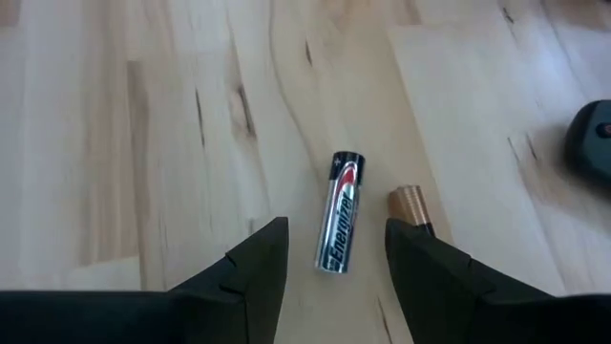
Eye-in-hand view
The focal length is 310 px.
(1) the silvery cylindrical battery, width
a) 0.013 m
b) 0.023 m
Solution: a
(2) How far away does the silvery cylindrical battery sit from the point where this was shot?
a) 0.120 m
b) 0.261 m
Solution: a
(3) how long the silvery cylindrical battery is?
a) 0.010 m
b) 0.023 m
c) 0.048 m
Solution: c
